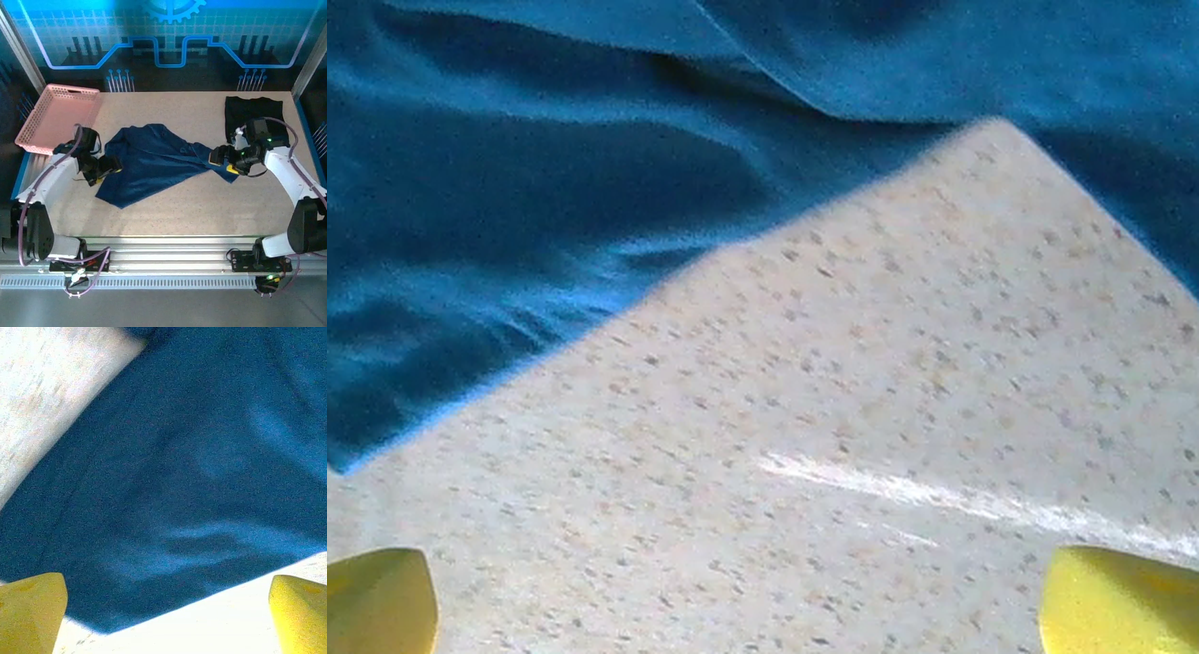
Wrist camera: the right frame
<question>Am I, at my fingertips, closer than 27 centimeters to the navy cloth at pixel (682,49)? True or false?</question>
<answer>true</answer>
